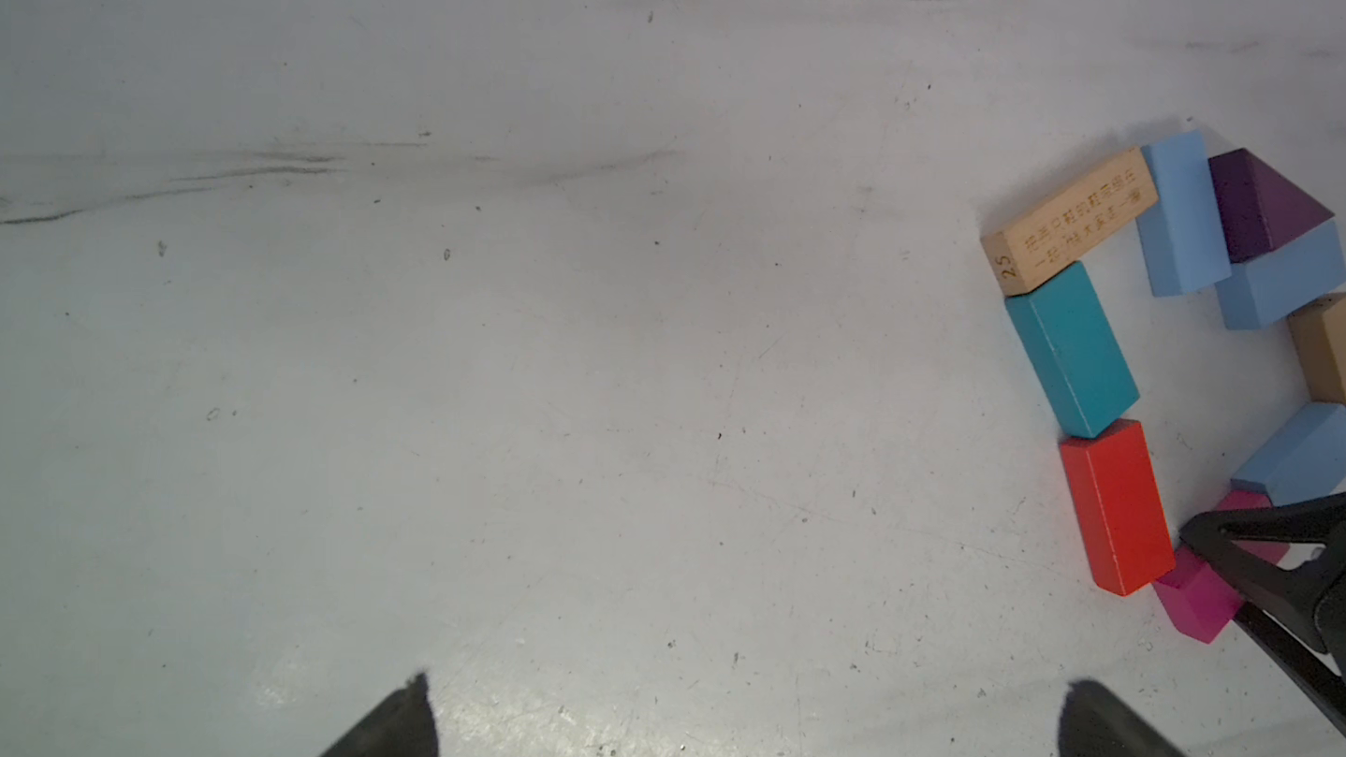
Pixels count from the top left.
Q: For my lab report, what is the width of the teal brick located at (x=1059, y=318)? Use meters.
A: 0.032 m
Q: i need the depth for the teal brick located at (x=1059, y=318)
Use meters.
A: 0.240 m
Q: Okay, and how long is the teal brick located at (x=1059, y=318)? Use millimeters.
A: 59 mm
